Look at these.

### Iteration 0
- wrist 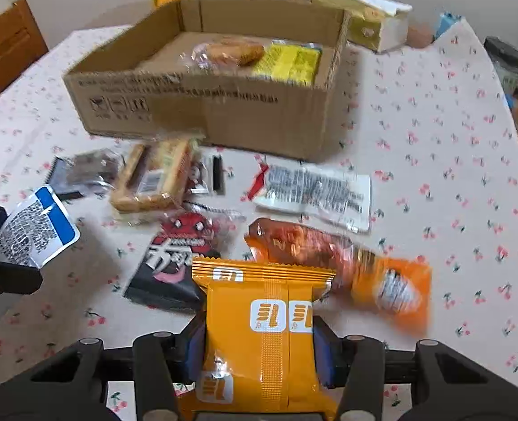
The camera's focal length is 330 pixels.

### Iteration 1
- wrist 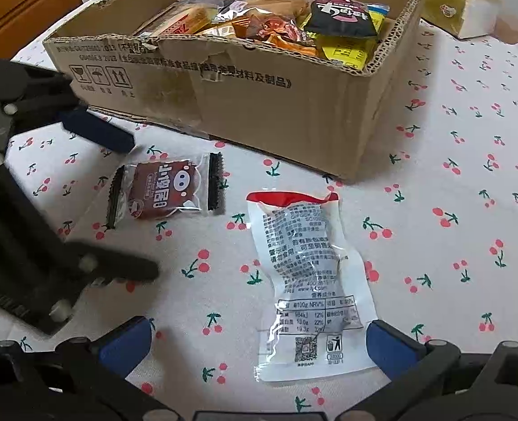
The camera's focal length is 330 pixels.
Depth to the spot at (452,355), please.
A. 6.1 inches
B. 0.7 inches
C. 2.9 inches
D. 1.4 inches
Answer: C.
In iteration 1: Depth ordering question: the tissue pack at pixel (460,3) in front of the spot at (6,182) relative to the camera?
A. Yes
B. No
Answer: B.
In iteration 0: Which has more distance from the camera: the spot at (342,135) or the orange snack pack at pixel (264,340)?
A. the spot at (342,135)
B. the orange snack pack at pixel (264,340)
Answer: A.
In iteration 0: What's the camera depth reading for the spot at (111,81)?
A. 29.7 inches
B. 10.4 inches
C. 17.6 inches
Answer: B.
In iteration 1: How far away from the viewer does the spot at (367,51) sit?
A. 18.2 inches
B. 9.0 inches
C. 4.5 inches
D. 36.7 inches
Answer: B.
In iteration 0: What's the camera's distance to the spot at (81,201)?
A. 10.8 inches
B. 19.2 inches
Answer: A.
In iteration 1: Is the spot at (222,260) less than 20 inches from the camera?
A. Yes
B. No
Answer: A.
